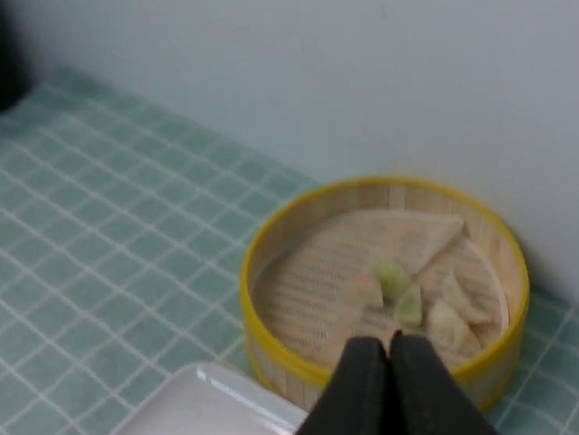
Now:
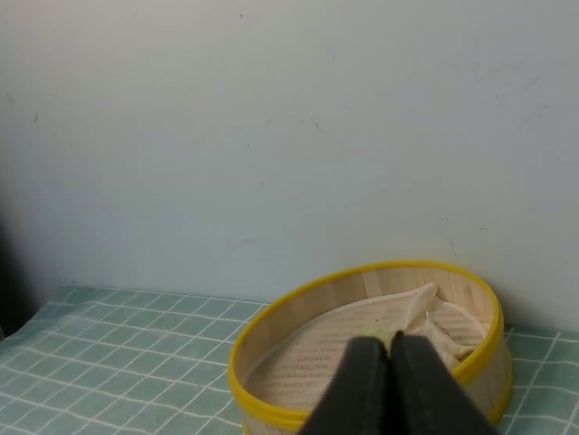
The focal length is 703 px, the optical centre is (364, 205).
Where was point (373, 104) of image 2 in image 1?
[459, 28]
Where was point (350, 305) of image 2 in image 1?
[370, 215]
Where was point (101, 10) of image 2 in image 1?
out of view
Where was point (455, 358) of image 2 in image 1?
[469, 327]
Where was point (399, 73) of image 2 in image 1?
[501, 7]
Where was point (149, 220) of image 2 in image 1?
[170, 46]
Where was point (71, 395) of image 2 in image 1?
[67, 229]
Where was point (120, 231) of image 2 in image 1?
[134, 43]
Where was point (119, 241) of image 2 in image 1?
[132, 53]
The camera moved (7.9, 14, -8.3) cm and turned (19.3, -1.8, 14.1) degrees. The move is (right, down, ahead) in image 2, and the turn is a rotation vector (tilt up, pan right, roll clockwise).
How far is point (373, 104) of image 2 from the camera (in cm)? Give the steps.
Match in image 1: (459, 28)
Lens distortion: small
Corrected for the turn = (459, 28) rotated by (-19.3, 1.8, -14.1) degrees = (462, 246)
Parallax in y = 246 − 104 = 142 px
Pixels from centre = 246 − 205 = 41 px
Depth = (focal length × move down − pixels from centre × move ahead) ÷ parallax = (703 × 14 − 41 × (-8.3)) ÷ 142 = (9842 − (-340.3)) ÷ 142 = 10182.3 ÷ 142 = 71.7 cm
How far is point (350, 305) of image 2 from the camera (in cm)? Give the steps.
Match in image 1: (370, 215)
Lens distortion: small
Corrected for the turn = (370, 215) rotated by (-19.3, 1.8, -14.1) degrees = (426, 455)
Parallax in y = 455 − 305 = 150 px
Pixels from centre = 455 − 205 = 250 px
Depth = (focal length × move down − pixels from centre × move ahead) ÷ parallax = (703 × 14 − 250 × (-8.3)) ÷ 150 = (9842 − (-2075)) ÷ 150 = 11917 ÷ 150 = 79.4 cm
